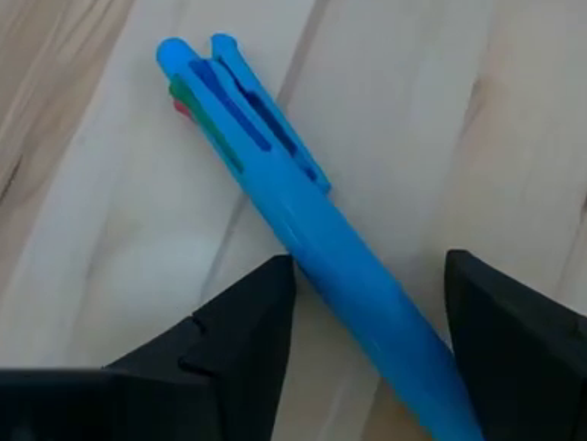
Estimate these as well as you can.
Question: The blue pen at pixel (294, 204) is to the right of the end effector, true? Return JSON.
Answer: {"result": false}

